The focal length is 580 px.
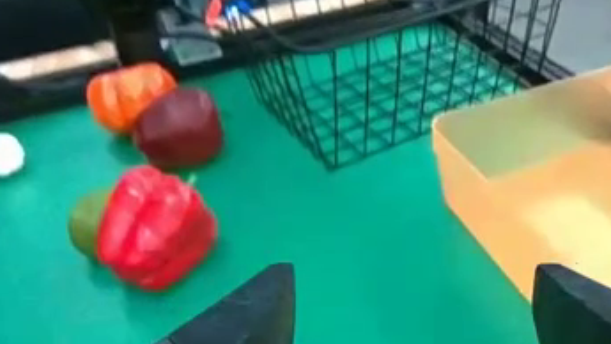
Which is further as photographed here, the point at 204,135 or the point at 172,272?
the point at 204,135

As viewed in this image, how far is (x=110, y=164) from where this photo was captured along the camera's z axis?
557 mm

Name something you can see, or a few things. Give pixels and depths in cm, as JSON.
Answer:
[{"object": "red lumpy pepper", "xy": [151, 227], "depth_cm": 38.9}]

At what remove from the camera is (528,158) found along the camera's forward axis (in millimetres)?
452

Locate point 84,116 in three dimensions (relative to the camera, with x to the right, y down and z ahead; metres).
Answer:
(-0.234, -0.059, 0.649)

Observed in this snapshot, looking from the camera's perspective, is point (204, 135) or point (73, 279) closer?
point (73, 279)

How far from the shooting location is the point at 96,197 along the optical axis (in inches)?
17.07

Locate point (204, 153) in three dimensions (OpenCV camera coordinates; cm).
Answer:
(-8.7, -1.6, 52.1)

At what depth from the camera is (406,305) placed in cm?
35.9

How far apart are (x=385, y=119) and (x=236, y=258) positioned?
0.703ft

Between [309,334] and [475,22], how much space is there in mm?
477

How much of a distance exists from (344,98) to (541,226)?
0.265 meters

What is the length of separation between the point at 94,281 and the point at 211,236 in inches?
3.46

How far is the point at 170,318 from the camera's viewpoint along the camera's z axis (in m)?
0.384

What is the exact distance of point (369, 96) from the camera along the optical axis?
541mm

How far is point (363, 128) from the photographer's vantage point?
1.781 feet

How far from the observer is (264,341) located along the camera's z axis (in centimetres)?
8.1

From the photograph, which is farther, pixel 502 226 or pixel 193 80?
pixel 193 80
